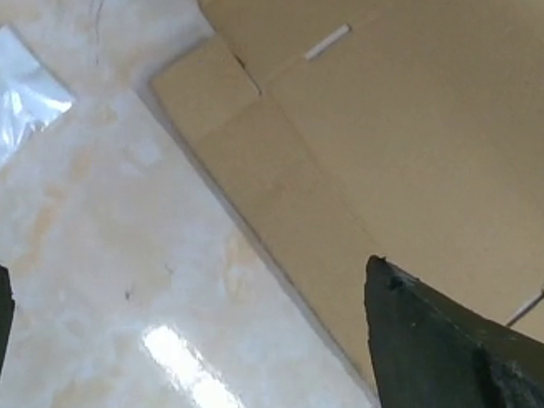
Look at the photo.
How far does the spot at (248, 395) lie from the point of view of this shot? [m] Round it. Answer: It's about 0.33 metres away.
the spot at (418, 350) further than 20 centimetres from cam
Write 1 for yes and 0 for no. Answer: 0
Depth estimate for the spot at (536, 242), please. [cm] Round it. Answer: It's about 37 centimetres away.
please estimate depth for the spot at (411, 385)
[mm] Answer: It's about 121 millimetres away.
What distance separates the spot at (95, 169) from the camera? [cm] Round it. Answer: Depth: 31 centimetres.
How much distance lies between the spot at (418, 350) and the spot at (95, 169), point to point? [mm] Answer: It comes to 231 millimetres.
